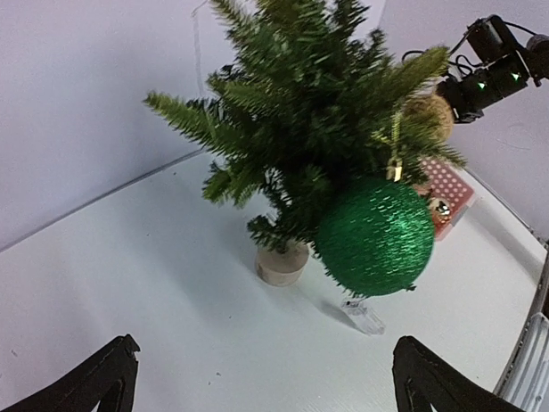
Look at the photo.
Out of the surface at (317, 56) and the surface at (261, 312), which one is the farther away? The surface at (261, 312)
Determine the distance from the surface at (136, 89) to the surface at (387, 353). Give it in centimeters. 56.6 centimeters
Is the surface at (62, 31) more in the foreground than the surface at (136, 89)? Yes
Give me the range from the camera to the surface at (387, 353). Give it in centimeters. 39.2 centimeters
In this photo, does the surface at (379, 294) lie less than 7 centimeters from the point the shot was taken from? No
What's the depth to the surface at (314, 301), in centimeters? 43.6 centimeters
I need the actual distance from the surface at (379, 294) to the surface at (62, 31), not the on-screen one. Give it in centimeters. 46.3 centimeters
